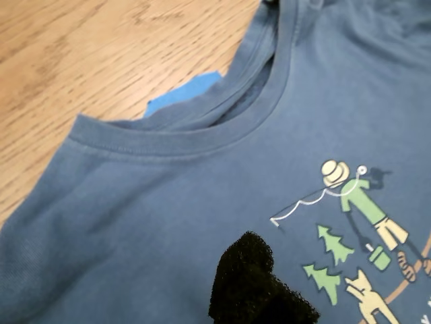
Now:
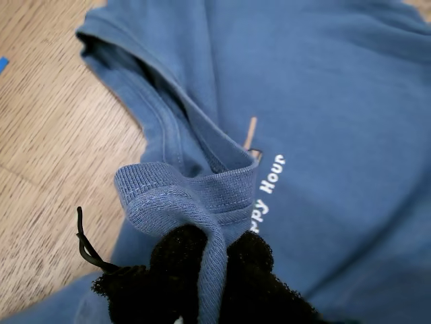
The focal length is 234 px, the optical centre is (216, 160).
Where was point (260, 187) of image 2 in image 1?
[427, 301]
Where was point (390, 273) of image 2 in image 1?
out of view
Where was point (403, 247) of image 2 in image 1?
out of view
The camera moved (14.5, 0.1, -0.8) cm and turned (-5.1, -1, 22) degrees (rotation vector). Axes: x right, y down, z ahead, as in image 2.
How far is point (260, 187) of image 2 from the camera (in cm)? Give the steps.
In image 1: (427, 301)
Lens distortion: too large to triangulate
Estimated depth ≈ 17.4 cm
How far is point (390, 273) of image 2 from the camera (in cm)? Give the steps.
In image 1: out of view, so can't triangulate
Estimated depth ≈ 16.2 cm
